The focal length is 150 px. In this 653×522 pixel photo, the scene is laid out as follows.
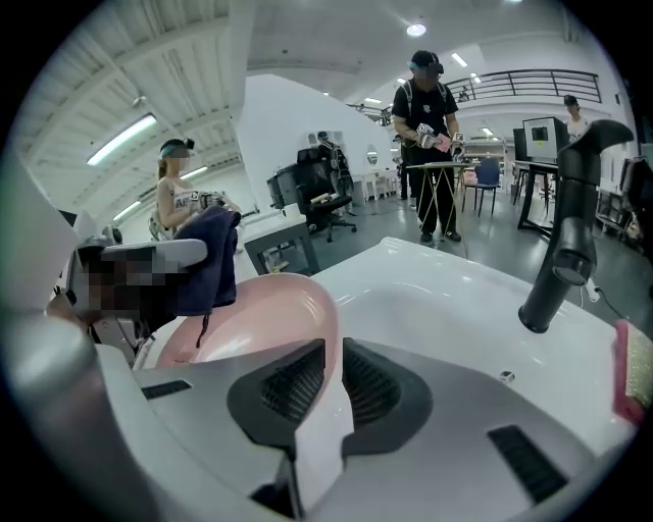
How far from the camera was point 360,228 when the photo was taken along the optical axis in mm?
2079

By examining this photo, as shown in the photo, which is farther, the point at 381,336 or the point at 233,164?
the point at 233,164

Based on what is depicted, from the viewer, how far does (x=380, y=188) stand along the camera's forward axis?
3922 mm

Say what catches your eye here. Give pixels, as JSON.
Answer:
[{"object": "pink plate", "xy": [258, 324]}, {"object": "black faucet", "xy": [567, 237]}]

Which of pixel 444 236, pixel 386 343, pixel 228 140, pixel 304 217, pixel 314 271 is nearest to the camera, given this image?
pixel 386 343

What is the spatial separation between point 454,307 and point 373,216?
2527 mm

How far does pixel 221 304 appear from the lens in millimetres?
146

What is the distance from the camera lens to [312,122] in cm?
262.2

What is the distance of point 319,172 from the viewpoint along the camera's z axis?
2015 mm

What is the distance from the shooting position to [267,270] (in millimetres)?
975

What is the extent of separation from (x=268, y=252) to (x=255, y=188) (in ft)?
6.235

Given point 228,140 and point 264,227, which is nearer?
point 264,227

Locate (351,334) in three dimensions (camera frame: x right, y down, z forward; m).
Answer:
(0.026, 0.090, 0.183)

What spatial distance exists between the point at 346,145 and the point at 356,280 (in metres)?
4.167

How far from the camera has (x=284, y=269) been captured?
1184 mm

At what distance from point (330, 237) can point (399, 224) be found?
952mm

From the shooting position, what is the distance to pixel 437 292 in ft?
0.624

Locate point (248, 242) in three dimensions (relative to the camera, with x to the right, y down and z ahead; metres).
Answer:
(-0.488, -0.127, 0.847)
